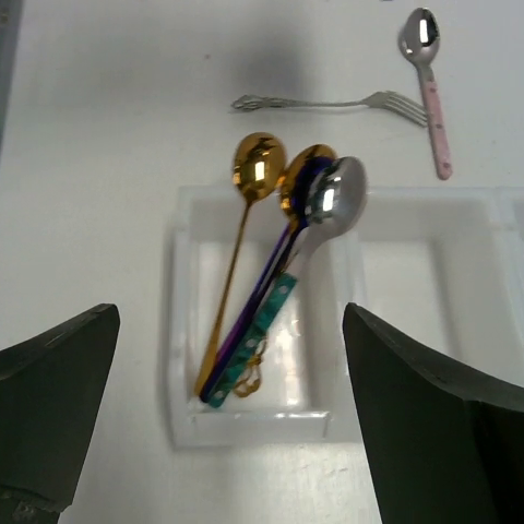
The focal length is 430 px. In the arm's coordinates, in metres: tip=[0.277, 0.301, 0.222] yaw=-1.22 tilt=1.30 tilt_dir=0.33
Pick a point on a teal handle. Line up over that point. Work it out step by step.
Teal handle: at (283, 288)
Spot straight below the gripper: (225, 389)
Offset right in the picture ≈ 0.039 m
Offset up in the picture ≈ 0.067 m
Picture right, in the arm's axes = (cos(yaw), sin(yaw)) = (cos(-1.22), sin(-1.22)) = (0.344, -0.939)
Picture up, in the arm's axes = (-sin(yaw), cos(yaw)) = (0.939, 0.344)
Move = offset right × picture right + offset up × picture up = 0.039 × (0.344, -0.939) + 0.067 × (0.939, 0.344) = (0.076, -0.014) m
Target = tip + move = (0.277, 0.301) + (0.076, -0.014) = (0.353, 0.287) m
Length of the move = √(0.076² + (-0.014)²) = 0.077 m
Already lined up (within 0.02 m)? 0.077 ≥ 0.02, so no
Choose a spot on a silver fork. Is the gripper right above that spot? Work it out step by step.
Silver fork: at (390, 100)
Spot straight below the gripper: (225, 389)
Offset right in the picture ≈ 0.166 m
Offset up in the picture ≈ 0.300 m
Picture right, in the arm's axes = (cos(yaw), sin(yaw)) = (cos(-1.22), sin(-1.22)) = (0.344, -0.939)
Picture up, in the arm's axes = (-sin(yaw), cos(yaw)) = (0.939, 0.344)
Move = offset right × picture right + offset up × picture up = 0.166 × (0.344, -0.939) + 0.300 × (0.939, 0.344) = (0.339, -0.053) m
Target = tip + move = (0.277, 0.301) + (0.339, -0.053) = (0.616, 0.248) m
Length of the move = √(0.339² + (-0.053)²) = 0.343 m
Lined up (within 0.02 m)? 0.343 ≥ 0.02, so no
